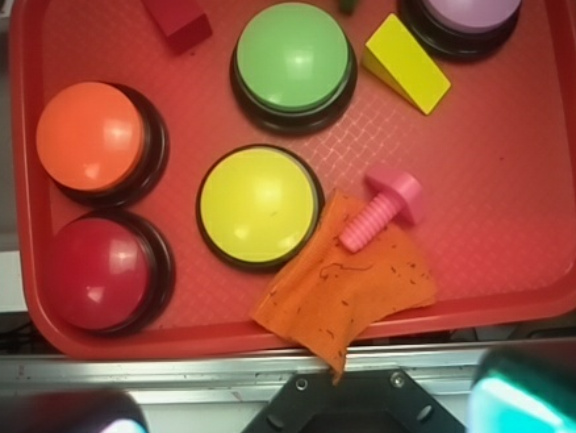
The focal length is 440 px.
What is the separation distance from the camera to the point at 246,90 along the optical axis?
0.298 meters

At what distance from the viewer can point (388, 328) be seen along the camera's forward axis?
0.940ft

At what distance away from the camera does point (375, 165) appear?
0.303m

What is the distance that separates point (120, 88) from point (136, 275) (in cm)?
13.3

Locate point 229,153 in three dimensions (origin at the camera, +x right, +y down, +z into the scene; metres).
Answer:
(-0.038, -0.041, 0.292)

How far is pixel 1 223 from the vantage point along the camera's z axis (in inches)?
12.98

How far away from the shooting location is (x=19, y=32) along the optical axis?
32.5 centimetres

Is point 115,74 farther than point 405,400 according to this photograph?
Yes

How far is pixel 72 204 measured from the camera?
31.8 cm

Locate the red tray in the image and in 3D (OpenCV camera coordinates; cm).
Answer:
[535, 200], at (18.2, -1.3, 30.6)

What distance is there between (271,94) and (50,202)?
7.01 inches

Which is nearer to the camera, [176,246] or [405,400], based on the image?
[405,400]

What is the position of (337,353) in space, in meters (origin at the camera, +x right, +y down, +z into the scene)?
(0.030, 0.083, 0.257)

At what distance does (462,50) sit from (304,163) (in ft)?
0.460

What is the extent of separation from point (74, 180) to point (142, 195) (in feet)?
0.147

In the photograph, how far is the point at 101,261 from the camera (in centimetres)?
27.8

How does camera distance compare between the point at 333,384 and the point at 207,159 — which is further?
the point at 207,159

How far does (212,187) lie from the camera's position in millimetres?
284
